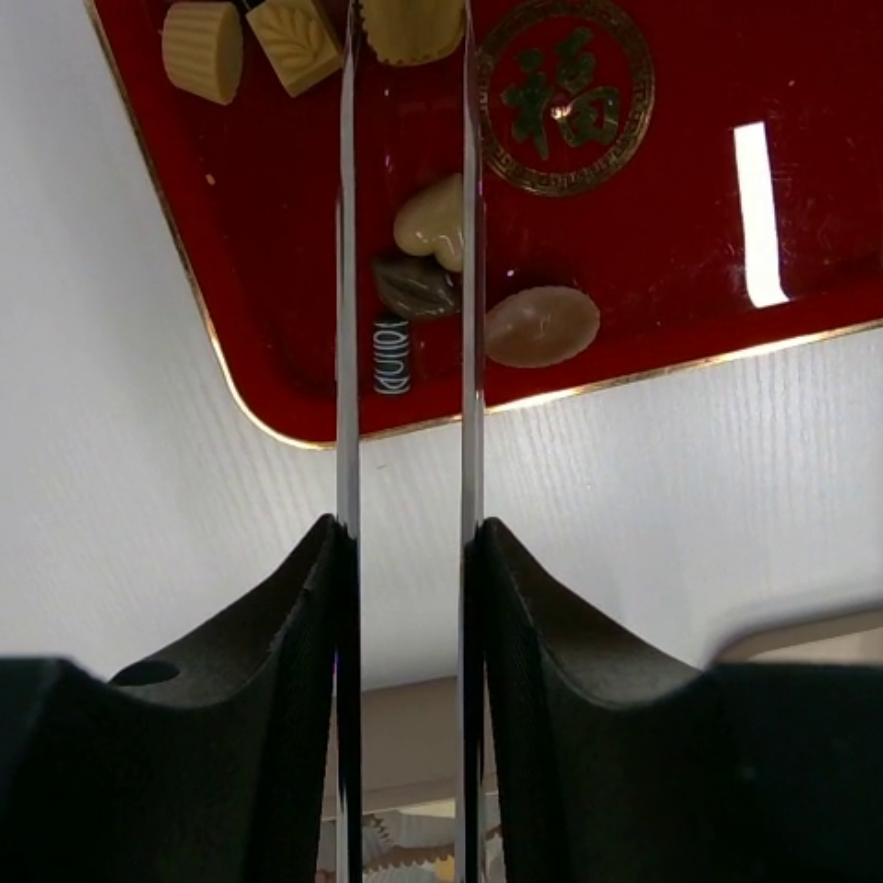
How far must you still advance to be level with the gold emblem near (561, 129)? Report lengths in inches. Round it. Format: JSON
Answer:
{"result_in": 5}
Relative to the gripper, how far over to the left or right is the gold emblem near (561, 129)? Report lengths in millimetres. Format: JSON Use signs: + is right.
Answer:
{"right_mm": 45}
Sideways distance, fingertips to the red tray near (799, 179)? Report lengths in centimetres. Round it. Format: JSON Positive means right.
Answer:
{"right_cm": 12}
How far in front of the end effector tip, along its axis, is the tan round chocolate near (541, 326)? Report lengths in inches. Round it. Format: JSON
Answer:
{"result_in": 3}
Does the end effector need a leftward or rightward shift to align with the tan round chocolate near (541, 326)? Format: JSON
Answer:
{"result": "right"}
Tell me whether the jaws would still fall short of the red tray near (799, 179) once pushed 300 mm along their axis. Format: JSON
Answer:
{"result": false}
